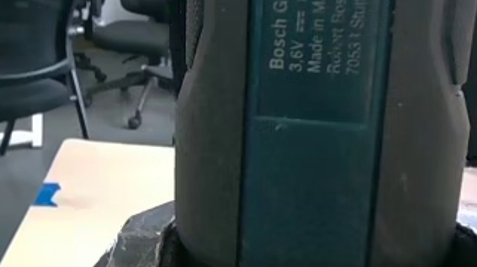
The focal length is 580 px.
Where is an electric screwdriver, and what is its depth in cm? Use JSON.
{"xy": [321, 126], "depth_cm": 6.4}
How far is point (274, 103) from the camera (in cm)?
6.4
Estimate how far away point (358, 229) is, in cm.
6.7
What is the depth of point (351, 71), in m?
0.062
